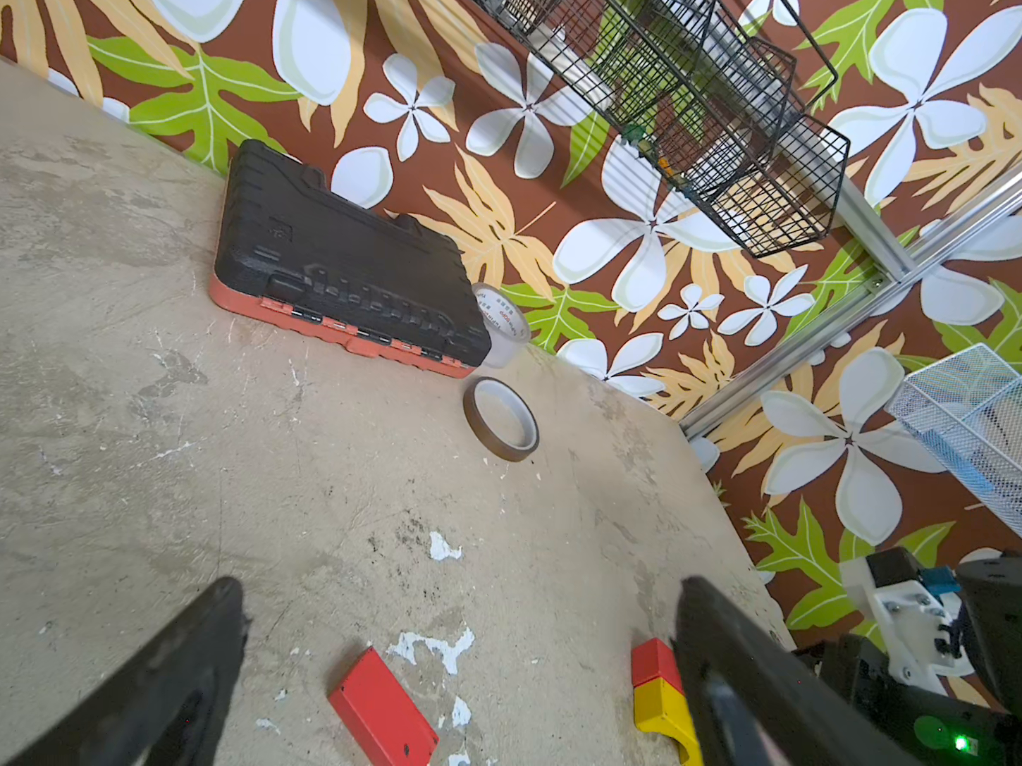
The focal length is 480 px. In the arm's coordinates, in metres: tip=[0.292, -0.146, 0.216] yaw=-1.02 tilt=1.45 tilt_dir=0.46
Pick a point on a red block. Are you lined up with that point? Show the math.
Red block: at (386, 723)
Where the gripper would land, going straight down: below the image
Gap right in the image ≈ 0.092 m
Gap up in the image ≈ 0.048 m
Image right, in the arm's axes = (cos(yaw), sin(yaw)) = (cos(-1.02), sin(-1.02)) = (0.523, -0.852)
Image up, in the arm's axes = (-sin(yaw), cos(yaw)) = (0.852, 0.523)
Move = gap right * image right + gap up * image up = 0.092 * (0.523, -0.852) + 0.048 * (0.852, 0.523) = (0.089, -0.053) m
New position = tip + move = (0.292, -0.146) + (0.089, -0.053) = (0.381, -0.199) m
Distance to move = sqrt(0.089^2 + (-0.053)^2) = 0.104 m
Lined up (within 0.02 m)? 0.104 >= 0.02, so no
